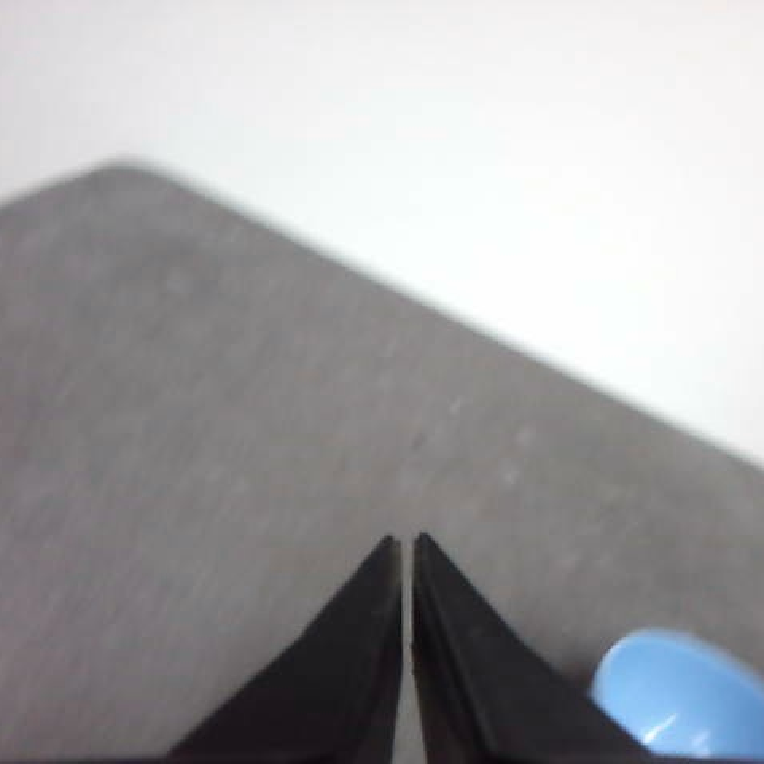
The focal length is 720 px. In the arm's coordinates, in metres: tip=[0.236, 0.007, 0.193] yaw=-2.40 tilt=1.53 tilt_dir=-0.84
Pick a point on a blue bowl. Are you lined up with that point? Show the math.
Blue bowl: at (699, 704)
Where the gripper would land if lowered vertically: below the picture
Error right in the picture ~ 0.215 m
Error up in the picture ~ 0.165 m
Picture right, in the arm's axes = (cos(yaw), sin(yaw)) = (cos(-2.40), sin(-2.40)) = (-0.737, -0.675)
Picture up, in the arm's axes = (-sin(yaw), cos(yaw)) = (0.675, -0.737)
Move = error right * picture right + error up * picture up = 0.215 * (-0.737, -0.675) + 0.165 * (0.675, -0.737) = (-0.047, -0.267) m
New position = tip + move = (0.236, 0.007) + (-0.047, -0.267) = (0.189, -0.260) m
Length of the move = sqrt((-0.047)**2 + (-0.267)**2) = 0.271 m
Lined up (within 0.02 m)? 0.271 >= 0.02, so no
